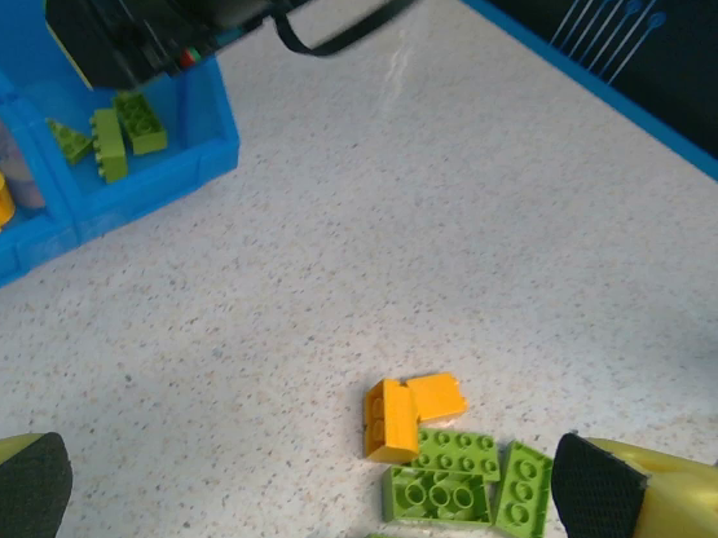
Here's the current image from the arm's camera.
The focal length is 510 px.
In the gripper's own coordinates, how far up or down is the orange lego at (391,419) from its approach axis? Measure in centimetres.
15.8 down
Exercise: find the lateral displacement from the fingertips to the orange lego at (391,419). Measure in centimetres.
5.2 to the right
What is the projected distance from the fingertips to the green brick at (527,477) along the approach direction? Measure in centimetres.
17.9
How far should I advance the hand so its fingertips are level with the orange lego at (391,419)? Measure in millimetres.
183
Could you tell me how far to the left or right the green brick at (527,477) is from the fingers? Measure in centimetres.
14.9 to the right
